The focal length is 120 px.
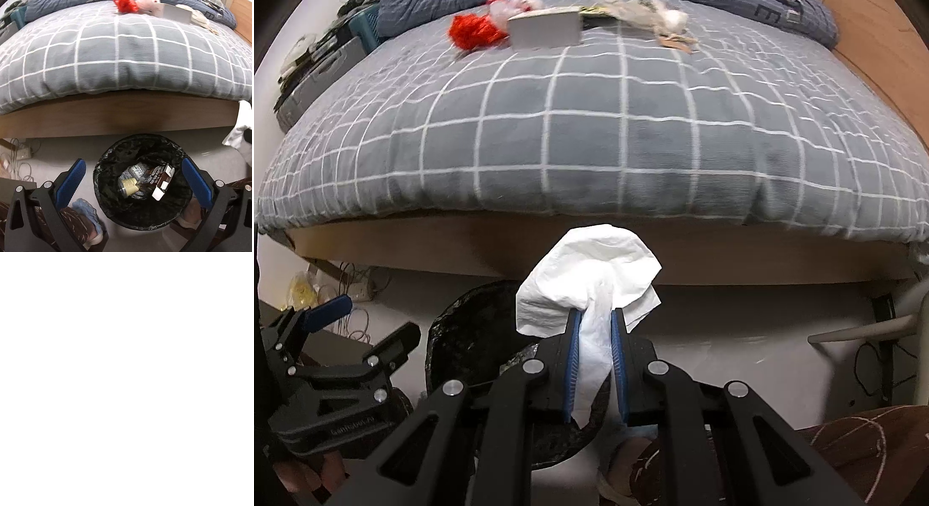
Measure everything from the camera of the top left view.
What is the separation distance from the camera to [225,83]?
136 millimetres

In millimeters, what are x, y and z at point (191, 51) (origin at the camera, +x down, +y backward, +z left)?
(-103, -121, -88)

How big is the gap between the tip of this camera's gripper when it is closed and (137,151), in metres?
0.283

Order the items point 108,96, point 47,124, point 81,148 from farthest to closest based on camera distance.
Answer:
point 81,148 → point 47,124 → point 108,96

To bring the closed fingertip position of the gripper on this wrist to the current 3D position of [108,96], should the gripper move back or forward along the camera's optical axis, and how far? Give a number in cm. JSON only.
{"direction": "forward", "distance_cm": 6.2}

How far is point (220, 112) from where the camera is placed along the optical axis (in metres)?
0.255

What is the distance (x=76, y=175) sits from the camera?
9.2cm

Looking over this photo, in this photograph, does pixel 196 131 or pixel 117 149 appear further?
pixel 196 131

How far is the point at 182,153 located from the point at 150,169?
0.178 meters

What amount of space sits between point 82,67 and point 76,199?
1.920 ft

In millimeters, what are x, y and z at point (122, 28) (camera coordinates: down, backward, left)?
(-128, -118, 7)

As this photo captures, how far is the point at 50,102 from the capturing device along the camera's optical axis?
0.187 meters

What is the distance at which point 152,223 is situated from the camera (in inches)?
9.45

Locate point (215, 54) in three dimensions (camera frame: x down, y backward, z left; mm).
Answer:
(-115, -123, -139)

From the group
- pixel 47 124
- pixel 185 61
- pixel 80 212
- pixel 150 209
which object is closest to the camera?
pixel 185 61

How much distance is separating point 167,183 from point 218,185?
0.319 meters

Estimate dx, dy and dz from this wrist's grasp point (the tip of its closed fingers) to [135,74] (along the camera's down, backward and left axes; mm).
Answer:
(-98, -2, -3)

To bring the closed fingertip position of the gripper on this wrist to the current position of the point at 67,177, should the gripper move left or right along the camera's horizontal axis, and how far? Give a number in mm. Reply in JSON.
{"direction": "left", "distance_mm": 53}

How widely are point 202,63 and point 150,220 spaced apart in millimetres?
389

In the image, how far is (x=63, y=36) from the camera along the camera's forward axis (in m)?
0.115

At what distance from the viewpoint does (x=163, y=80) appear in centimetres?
13.7

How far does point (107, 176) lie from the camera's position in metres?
0.342

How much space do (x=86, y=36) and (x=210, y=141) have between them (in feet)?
2.483

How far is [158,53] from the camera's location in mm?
120

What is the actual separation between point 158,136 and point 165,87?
0.209 meters

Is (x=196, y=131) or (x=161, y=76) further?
(x=196, y=131)

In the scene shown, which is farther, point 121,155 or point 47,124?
point 121,155
